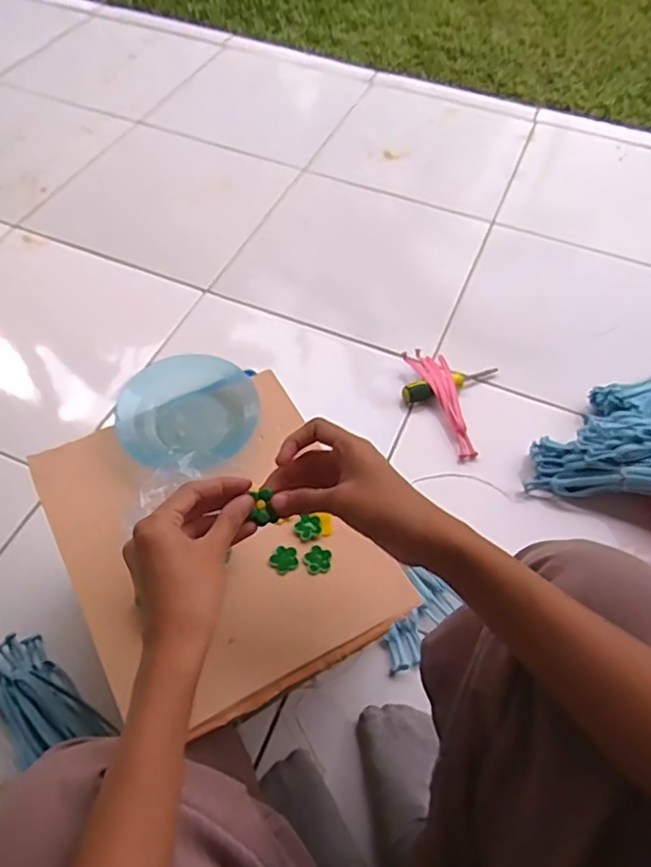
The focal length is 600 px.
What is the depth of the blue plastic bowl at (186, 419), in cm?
56.8
